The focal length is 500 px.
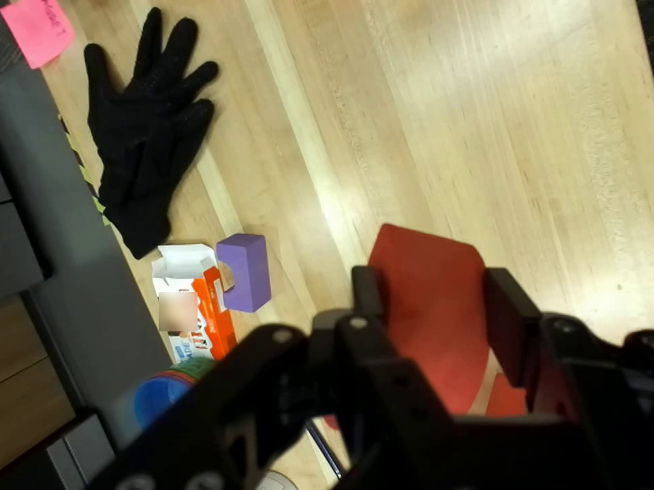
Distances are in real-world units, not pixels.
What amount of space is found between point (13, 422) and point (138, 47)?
100.04 inches

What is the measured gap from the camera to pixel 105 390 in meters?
2.631

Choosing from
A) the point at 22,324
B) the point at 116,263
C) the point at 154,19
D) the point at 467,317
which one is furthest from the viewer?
the point at 22,324

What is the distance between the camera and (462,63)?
39.1 cm

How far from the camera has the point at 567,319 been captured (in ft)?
0.418

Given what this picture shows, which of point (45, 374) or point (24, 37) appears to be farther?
point (45, 374)

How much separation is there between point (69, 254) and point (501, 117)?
2416mm

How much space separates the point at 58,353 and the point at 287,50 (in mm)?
2745

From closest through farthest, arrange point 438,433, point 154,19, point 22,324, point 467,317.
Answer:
point 438,433, point 467,317, point 154,19, point 22,324

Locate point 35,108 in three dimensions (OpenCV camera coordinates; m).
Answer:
(-1.281, -0.601, 2.242)

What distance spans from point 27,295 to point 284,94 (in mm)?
2638

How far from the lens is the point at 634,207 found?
1.215 ft

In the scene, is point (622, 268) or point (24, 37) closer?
point (622, 268)

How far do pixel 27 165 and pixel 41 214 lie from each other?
0.233 meters

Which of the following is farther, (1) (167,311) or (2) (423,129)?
(1) (167,311)

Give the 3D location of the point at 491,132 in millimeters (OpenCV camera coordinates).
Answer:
(132, -91, 398)

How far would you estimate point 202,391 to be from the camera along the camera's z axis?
3.89 inches

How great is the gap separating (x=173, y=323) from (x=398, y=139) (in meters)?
0.361

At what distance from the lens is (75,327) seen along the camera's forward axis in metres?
2.567

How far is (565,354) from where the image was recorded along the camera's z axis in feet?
0.360

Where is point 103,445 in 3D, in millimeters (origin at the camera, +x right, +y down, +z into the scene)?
(-1195, 1078, 2726)

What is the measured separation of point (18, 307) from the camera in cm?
254.9

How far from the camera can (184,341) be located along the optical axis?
0.619 m
